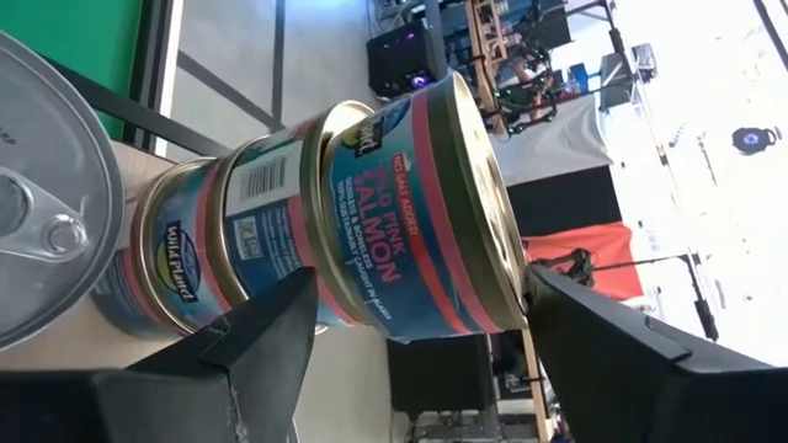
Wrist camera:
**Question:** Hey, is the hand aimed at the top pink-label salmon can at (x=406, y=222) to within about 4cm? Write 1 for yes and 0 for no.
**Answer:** 1

